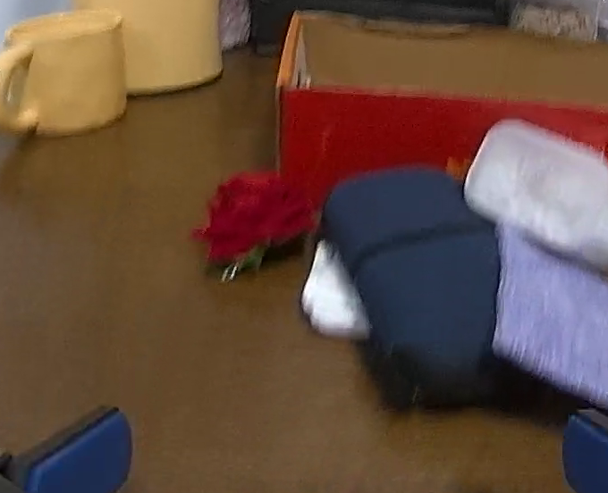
How far from the camera would you say the red rose at (257,219) is? [cm]
About 29.6 cm.
Straight-line distance, point (81,304) to the red rose at (257,219)? [cm]
About 8.8 cm.
Now determine: point (351,12) or point (67,360), which is farther from the camera?
Point (351,12).
i need the depth for point (331,451)
[cm]
About 21.4 cm.
Which has the larger distance to the camera, point (447,456) or point (81,304)?
Point (81,304).
please estimate depth for point (162,356)
[cm]
About 25.7 cm.
Find the distance between point (127,150) and the camera. [cm]
About 44.8 cm.
Not the pixel distance, the real one: how far is point (331,451) from point (162,356)? [cm]
About 8.2 cm.
